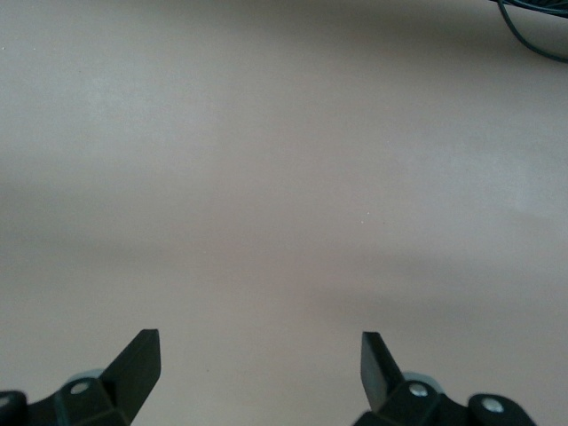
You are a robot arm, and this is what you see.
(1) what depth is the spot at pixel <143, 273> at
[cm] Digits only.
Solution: 54.0
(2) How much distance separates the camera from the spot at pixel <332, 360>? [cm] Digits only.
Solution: 55.9
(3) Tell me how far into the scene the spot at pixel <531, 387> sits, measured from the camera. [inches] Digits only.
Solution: 22.3
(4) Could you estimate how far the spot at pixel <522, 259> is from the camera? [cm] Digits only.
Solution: 54.5
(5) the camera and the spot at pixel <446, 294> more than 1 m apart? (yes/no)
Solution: No.
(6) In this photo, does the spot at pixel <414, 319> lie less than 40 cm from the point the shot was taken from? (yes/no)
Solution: No.
